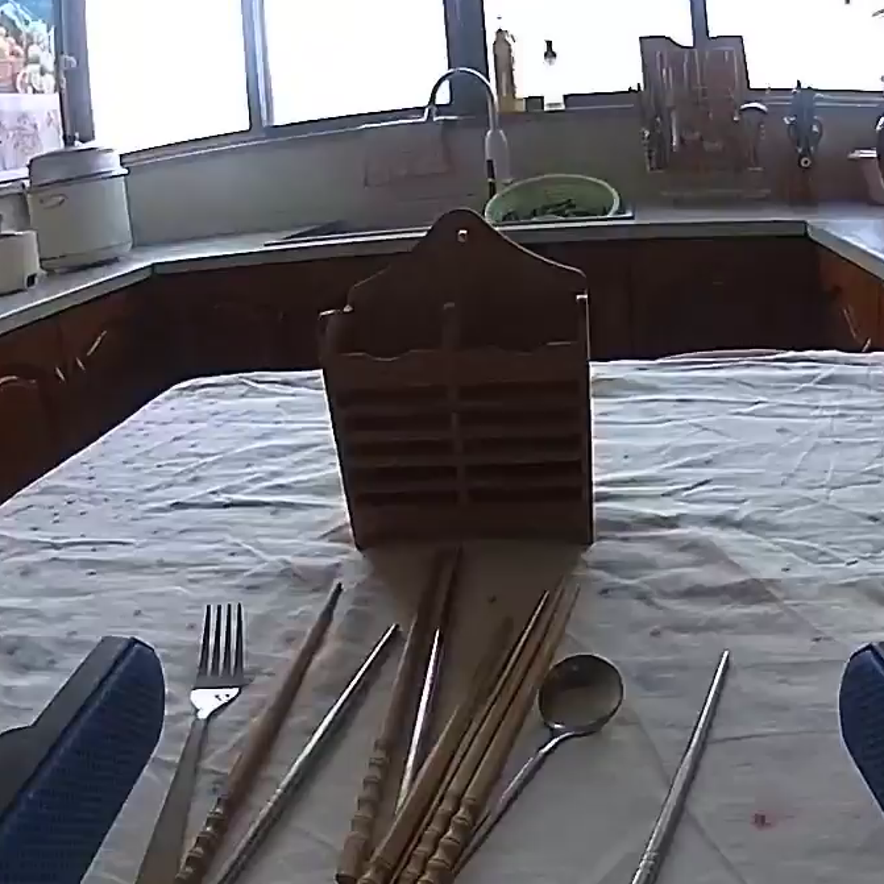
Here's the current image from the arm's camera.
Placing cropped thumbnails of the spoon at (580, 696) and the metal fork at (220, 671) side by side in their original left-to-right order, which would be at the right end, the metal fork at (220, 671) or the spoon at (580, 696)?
the spoon
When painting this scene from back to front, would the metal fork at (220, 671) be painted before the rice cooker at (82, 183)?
no
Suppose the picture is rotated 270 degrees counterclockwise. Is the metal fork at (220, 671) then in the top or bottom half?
top
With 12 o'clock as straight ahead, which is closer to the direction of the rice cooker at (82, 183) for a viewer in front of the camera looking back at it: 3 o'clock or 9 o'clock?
3 o'clock
